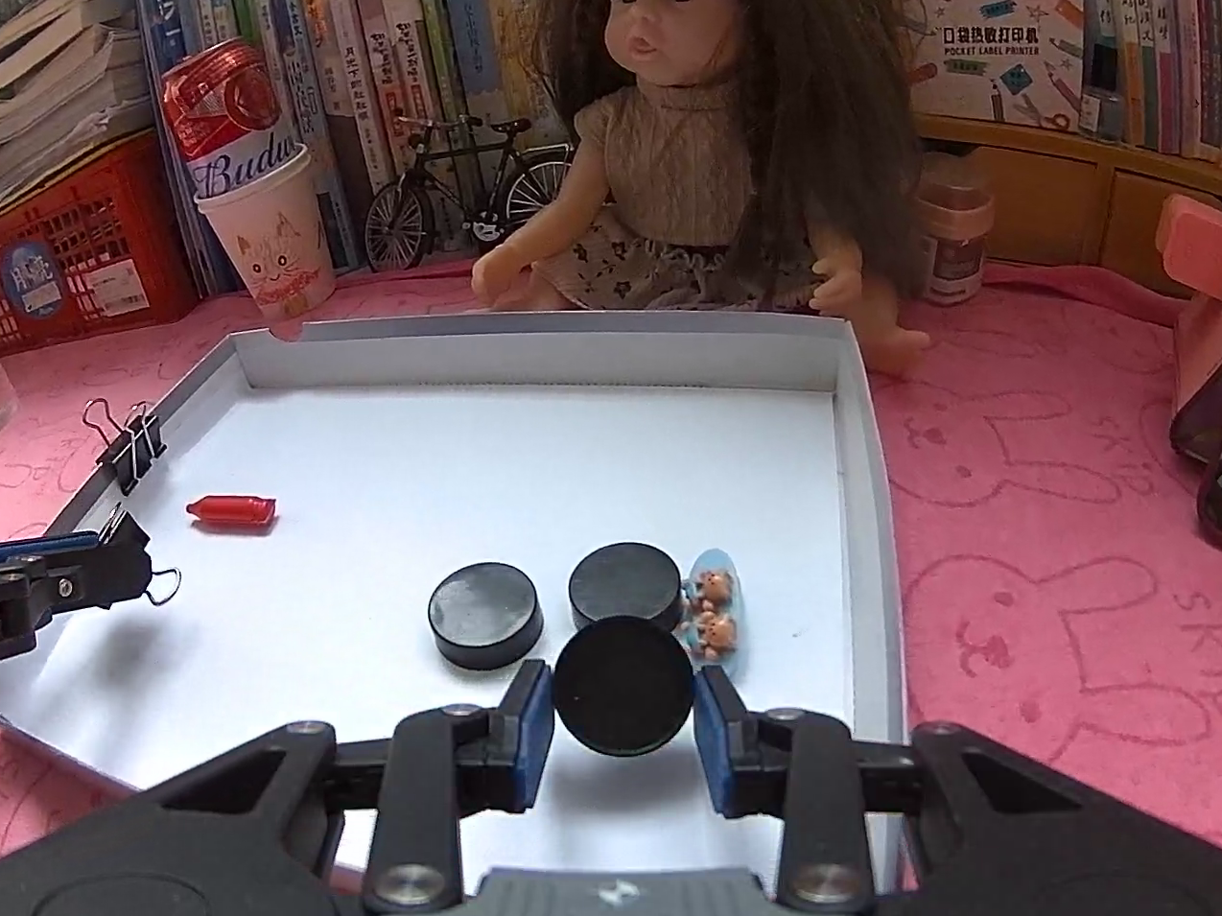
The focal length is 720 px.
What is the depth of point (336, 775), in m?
0.082
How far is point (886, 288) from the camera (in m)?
0.300
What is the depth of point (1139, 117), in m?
0.293
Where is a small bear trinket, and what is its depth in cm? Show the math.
Pixel: (711, 610)
Endpoints: (685, 608), (744, 613)
Size in pixels = sqrt((744 - 685)**2 + (613 - 608)**2) = 59 px
Actual size ~ 1.6 cm
Distance = focal length * actual size / size in pixels = 720 * 1.6 / 59 = 19.5 cm
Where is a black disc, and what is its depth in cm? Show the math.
Pixel: (625, 683)
Endpoints: (623, 617), (623, 757)
Size in pixels = 757 - 617 = 140 px
Actual size ~ 3.0 cm
Distance = focal length * actual size / size in pixels = 720 * 3.0 / 140 = 15.4 cm
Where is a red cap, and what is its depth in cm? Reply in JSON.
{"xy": [231, 510], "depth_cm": 25.1}
